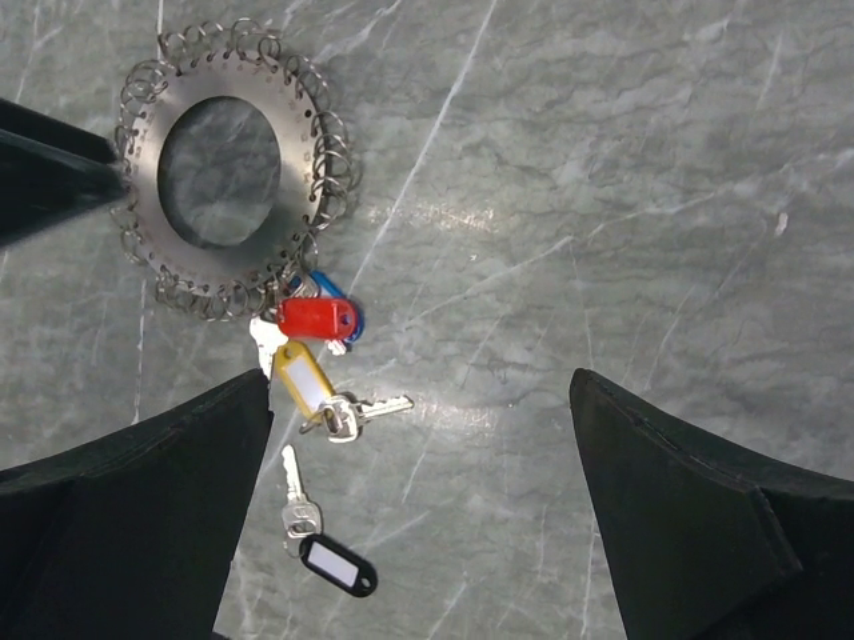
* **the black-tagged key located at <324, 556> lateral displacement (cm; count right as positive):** -6
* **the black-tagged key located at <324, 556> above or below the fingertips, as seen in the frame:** below
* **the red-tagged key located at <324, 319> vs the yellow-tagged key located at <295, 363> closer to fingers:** red-tagged key
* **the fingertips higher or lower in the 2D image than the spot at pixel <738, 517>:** higher
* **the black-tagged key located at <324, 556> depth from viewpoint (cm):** 29
